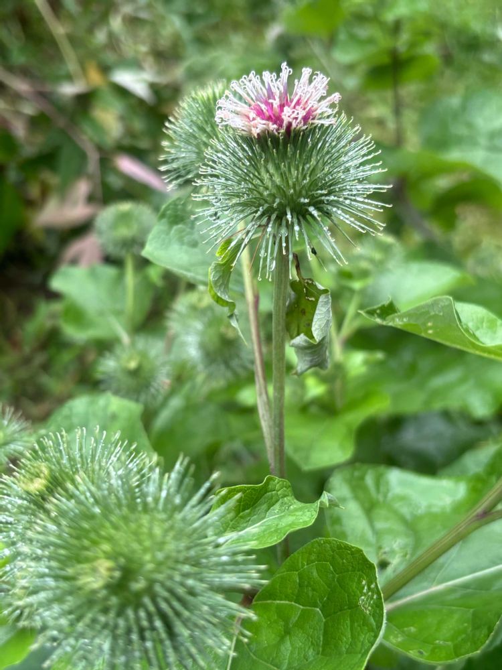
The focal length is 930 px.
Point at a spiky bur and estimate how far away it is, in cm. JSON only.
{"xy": [288, 170], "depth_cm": 17.3}
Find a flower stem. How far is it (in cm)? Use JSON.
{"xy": [280, 360], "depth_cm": 18.6}
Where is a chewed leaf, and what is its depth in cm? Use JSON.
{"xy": [267, 512], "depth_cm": 18.1}
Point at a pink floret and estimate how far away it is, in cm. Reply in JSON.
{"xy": [276, 103], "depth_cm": 17.3}
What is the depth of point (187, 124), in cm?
20.2
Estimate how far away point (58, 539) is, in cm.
15.4
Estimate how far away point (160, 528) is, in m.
0.153
